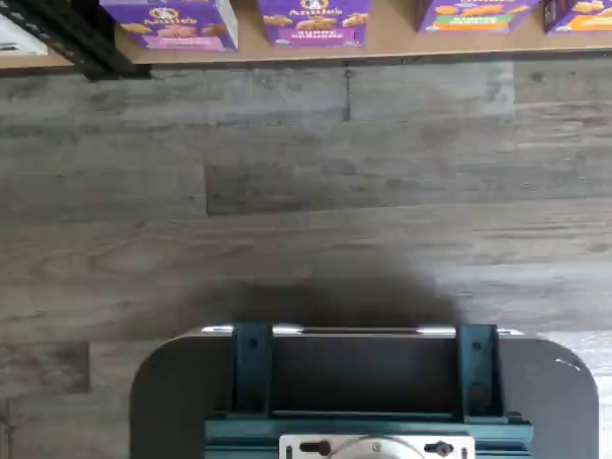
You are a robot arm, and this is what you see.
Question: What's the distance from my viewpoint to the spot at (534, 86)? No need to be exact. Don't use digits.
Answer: nine hundred eighty-three millimetres

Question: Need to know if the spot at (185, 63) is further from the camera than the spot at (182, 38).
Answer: yes

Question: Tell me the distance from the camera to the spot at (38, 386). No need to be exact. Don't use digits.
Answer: nine hundred ninety-eight millimetres

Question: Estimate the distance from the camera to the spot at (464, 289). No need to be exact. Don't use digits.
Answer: nine hundred seventy-two millimetres

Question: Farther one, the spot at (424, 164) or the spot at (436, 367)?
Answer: the spot at (424, 164)

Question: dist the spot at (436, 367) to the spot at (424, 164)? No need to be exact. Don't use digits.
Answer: four hundred twenty-two millimetres

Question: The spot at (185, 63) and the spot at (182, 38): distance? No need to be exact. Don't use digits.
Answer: one hundred fifty-three millimetres

